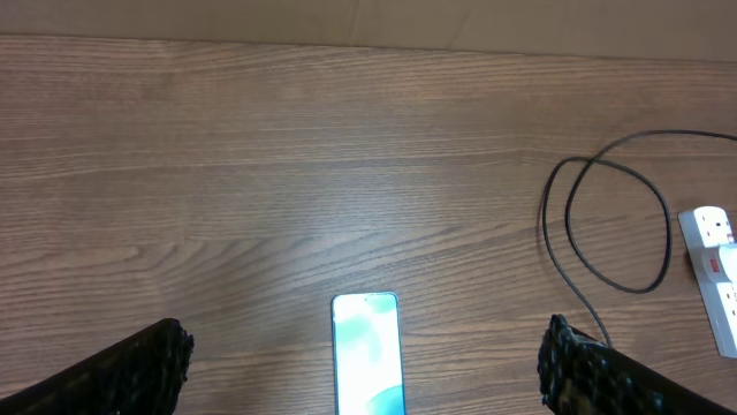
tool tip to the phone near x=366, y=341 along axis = 9.6 in.
